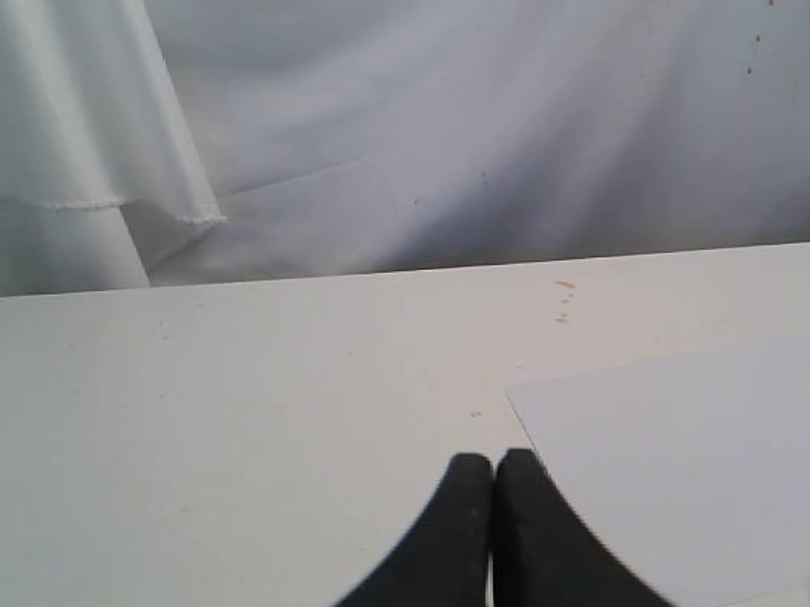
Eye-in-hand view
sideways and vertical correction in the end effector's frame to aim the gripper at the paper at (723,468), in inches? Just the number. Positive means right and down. 5.3, 6.1
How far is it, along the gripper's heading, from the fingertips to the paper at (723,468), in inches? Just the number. 11.1
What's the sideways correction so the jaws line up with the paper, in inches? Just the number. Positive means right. 5.3
